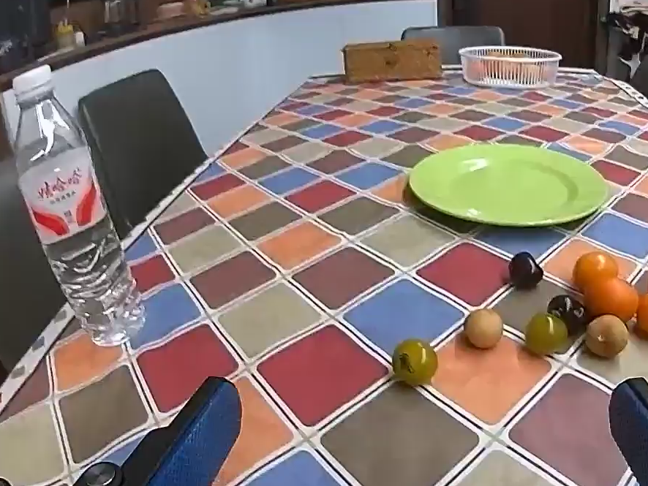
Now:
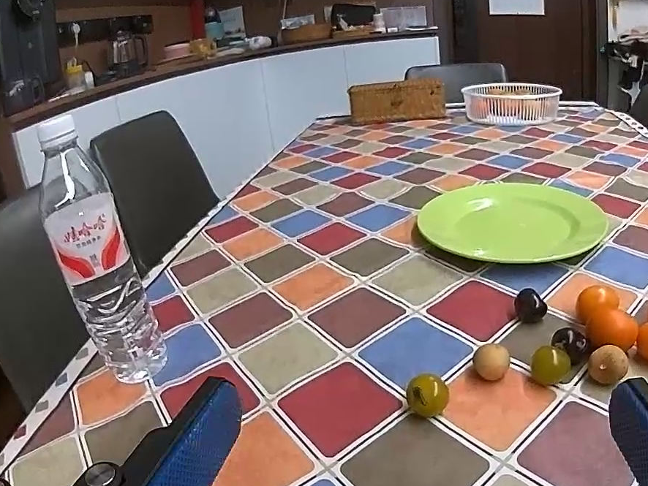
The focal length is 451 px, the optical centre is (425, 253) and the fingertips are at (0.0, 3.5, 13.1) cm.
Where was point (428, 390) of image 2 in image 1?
[416, 356]
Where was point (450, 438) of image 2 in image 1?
[438, 409]
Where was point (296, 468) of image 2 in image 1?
[274, 439]
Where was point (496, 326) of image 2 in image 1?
[489, 290]
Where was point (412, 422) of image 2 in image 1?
[398, 390]
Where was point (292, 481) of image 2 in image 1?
[270, 453]
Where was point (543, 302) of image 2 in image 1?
[538, 267]
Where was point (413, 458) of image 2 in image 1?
[398, 430]
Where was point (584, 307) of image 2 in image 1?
[582, 274]
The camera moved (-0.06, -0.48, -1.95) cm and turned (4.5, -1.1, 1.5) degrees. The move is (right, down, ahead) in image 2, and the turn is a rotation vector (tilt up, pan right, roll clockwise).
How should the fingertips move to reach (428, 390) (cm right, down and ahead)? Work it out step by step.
In image 1: (416, 356)
Lens distortion: small
With the camera's turn undone = (416, 356) rotated by (-4.5, 1.1, -1.5) degrees = (428, 394)
Shift in y = 394 - 390 = 4 px, too small to triangulate
Estimated depth ≈ 27.8 cm
Right of the camera ≈ 0.2 cm
Down from the camera ≈ 8.7 cm
From the fingertips = (right, down, depth) - fingertips = (0.2, 8.7, 27.8) - (0.0, 3.5, 13.1) = (0.2, 5.2, 14.7) cm
Between the fingers? no
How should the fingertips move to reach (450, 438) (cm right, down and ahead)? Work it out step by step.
In image 1: (438, 409)
Lens distortion: too large to triangulate
Estimated depth ≈ 26.7 cm
Right of the camera ≈ 1.6 cm
Down from the camera ≈ 11.7 cm
From the fingertips = (right, down, depth) - fingertips = (1.6, 11.7, 26.7) - (0.0, 3.5, 13.1) = (1.6, 8.2, 13.6) cm
Between the fingers? no
